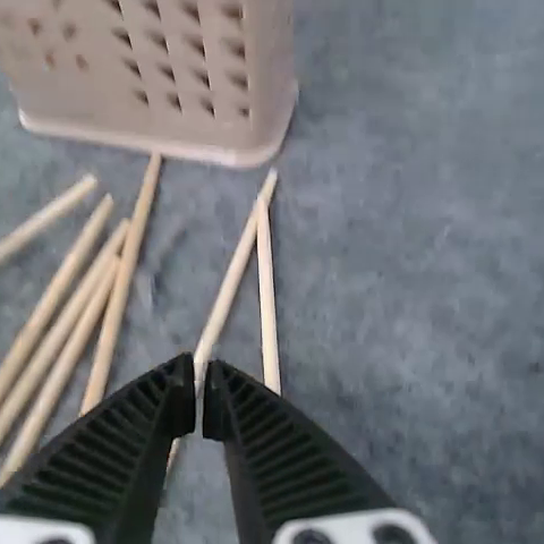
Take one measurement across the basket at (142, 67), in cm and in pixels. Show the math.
True size ~ 14.0 cm
Edges: (11, 83), (295, 83)
Size in pixels = 295 - 11 = 284 px
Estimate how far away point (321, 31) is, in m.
0.296
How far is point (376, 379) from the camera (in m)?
0.191
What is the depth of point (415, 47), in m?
0.281
